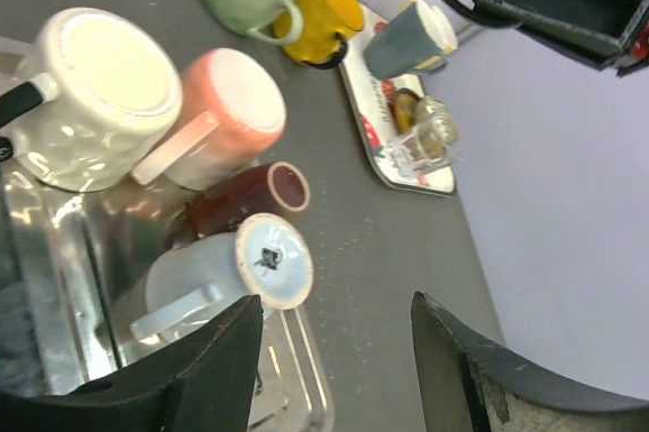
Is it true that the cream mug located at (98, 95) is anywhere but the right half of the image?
Yes.
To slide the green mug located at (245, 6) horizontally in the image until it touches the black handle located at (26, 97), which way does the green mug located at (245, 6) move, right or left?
Left.
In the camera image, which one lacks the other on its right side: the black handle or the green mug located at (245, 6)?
The green mug.
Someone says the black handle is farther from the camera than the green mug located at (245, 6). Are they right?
No.
